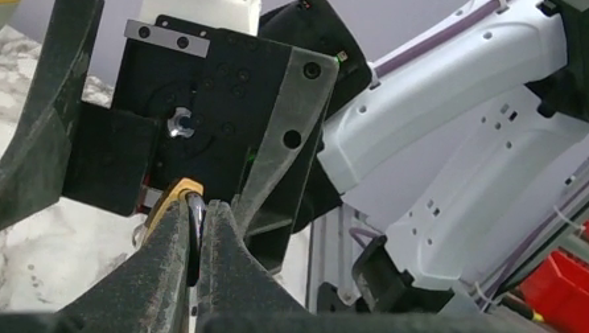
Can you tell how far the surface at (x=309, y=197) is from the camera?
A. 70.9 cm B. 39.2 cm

B.

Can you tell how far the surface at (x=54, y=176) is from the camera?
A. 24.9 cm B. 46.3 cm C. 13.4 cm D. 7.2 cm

A.

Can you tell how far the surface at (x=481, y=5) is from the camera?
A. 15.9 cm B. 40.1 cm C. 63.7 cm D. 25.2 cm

B.

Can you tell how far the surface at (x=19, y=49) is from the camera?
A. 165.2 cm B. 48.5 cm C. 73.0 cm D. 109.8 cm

C.

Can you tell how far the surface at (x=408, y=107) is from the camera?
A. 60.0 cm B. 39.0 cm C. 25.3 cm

B.

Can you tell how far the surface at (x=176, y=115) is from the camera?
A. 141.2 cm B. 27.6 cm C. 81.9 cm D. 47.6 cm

B.

